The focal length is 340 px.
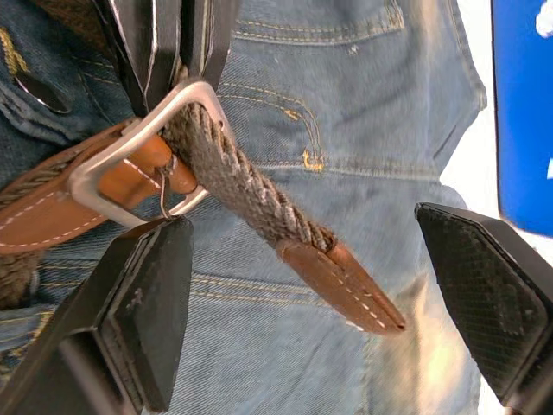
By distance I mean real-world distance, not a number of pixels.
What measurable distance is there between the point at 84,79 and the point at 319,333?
17.6cm

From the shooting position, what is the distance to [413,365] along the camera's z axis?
0.264 metres

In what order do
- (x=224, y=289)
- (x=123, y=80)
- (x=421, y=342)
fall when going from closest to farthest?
(x=123, y=80) → (x=224, y=289) → (x=421, y=342)

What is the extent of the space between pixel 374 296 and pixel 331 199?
0.127 meters

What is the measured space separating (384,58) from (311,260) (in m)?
0.208

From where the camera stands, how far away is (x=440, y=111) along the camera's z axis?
0.316 meters

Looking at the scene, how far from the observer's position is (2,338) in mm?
100

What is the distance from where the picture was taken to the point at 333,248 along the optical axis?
85 millimetres

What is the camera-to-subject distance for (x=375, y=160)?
0.769 ft

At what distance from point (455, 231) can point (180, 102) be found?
0.241 feet

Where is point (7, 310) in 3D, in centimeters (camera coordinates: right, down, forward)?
(-8.2, 3.2, 10.1)

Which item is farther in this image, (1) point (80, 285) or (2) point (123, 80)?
(2) point (123, 80)

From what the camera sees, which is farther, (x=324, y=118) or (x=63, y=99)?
(x=324, y=118)

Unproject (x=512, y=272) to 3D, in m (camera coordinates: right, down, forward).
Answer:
(0.045, 0.013, 0.064)

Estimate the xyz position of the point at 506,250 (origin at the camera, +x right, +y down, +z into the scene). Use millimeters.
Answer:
(46, 9, 68)

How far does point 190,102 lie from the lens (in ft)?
0.273

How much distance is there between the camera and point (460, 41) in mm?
347

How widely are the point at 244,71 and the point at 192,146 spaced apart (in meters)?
0.102

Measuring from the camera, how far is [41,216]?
0.282ft

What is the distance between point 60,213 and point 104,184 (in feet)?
0.051

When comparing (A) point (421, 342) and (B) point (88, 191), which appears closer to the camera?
(B) point (88, 191)

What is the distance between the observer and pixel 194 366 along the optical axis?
15.6cm

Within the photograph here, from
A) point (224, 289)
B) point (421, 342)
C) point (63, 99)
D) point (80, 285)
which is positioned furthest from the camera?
point (421, 342)
